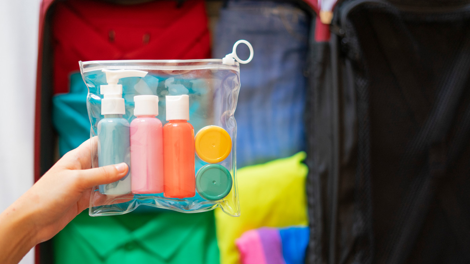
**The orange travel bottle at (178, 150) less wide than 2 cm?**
No.

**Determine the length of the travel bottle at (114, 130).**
Approx. 13.3 cm.

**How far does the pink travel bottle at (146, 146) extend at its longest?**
Approx. 10.5 cm.

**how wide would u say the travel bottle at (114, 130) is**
Approx. 3.3 cm.

